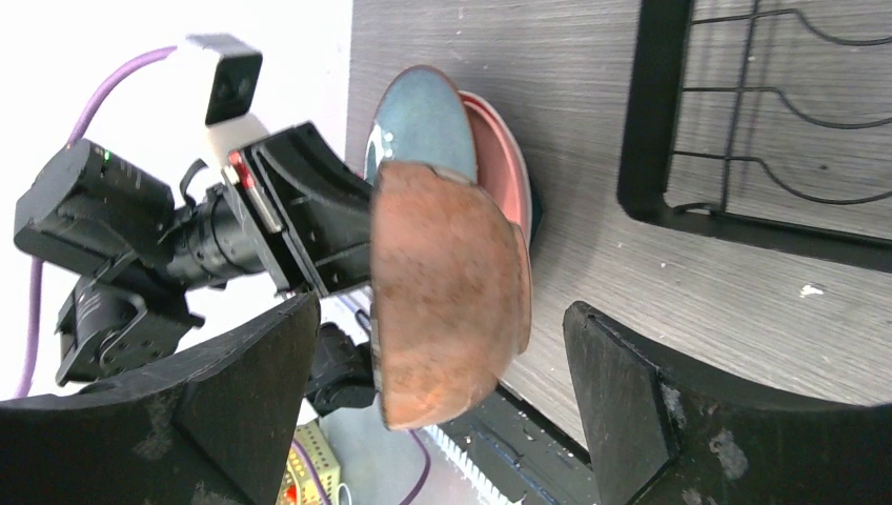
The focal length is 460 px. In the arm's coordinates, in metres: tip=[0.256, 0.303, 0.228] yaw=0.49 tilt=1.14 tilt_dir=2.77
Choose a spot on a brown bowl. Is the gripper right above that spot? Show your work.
Brown bowl: at (450, 257)
Where the gripper would land: (731, 258)
Offset right in the picture ≈ -0.015 m
Offset up in the picture ≈ 0.012 m
Picture right, in the arm's axes = (cos(yaw), sin(yaw)) = (cos(0.49), sin(0.49)) = (0.882, 0.471)
Picture up, in the arm's axes = (-sin(yaw), cos(yaw)) = (-0.471, 0.882)
Move = offset right · picture right + offset up · picture up = -0.015 · (0.882, 0.471) + 0.012 · (-0.471, 0.882) = (-0.019, 0.004) m
Goal = tip + move = (0.256, 0.303) + (-0.019, 0.004) = (0.237, 0.307) m
Length of the move = √((-0.019)² + 0.004²) = 0.019 m
Lined up (within 0.02 m)? 0.019 < 0.02, so yes
